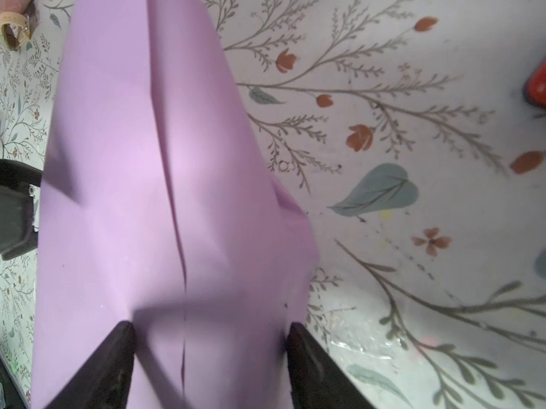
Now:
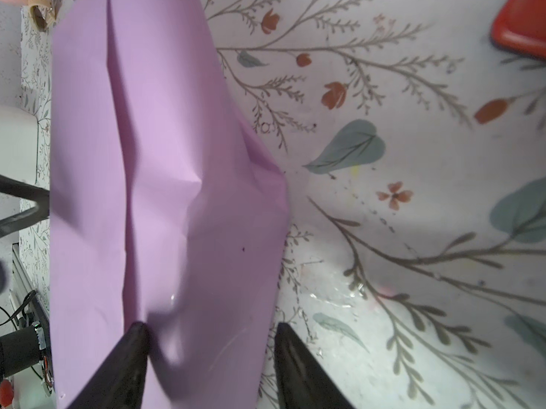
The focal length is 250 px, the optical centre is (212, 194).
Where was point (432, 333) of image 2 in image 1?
[483, 387]
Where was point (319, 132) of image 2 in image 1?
[344, 174]
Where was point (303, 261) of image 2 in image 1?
[333, 307]
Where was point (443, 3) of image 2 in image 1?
[469, 58]
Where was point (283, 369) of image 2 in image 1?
on the gripper
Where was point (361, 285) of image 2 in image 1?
[400, 334]
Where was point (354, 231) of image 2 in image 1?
[388, 276]
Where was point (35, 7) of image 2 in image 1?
[7, 26]
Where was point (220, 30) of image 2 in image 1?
[230, 65]
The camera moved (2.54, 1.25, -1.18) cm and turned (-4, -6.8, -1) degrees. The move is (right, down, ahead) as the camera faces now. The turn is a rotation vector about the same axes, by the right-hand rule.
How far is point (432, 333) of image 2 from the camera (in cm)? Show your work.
Same point in image 1: (483, 387)
Lens distortion: small, but non-square pixels can throw off triangulation
Depth ≈ 9.7 cm
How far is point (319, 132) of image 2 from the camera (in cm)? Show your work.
Same point in image 1: (344, 174)
Lens distortion: small
Without the rotation = (344, 174) rotated by (4, 6.8, 1) degrees = (387, 157)
Parallax in x = 387 - 319 = 68 px
Pixels from centre = 387 - 212 = 175 px
Depth = (focal length * move right - pixels from centre * move ahead) / parallax = (250 * 2.54 - 175 * (-1.18)) / 68 = (635 - (-206.5)) / 68 = 841.5 / 68 = 12.4 cm
